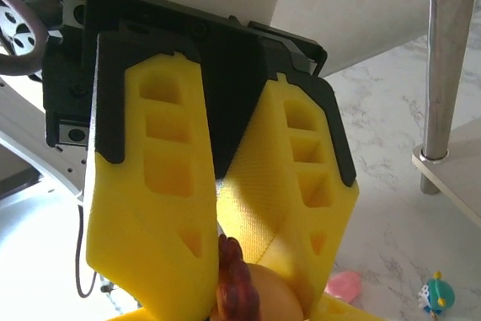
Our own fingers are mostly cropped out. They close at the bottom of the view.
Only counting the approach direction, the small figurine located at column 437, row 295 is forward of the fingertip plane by 17.0 cm.
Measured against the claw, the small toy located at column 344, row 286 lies right.
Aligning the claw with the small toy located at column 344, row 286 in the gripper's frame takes 11.1 cm to the right and 18.2 cm down.
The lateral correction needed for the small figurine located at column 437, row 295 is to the right.
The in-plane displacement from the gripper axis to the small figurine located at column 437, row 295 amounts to 18.4 cm to the right and 15.3 cm down.
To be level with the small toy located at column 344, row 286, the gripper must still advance 21.4 cm.
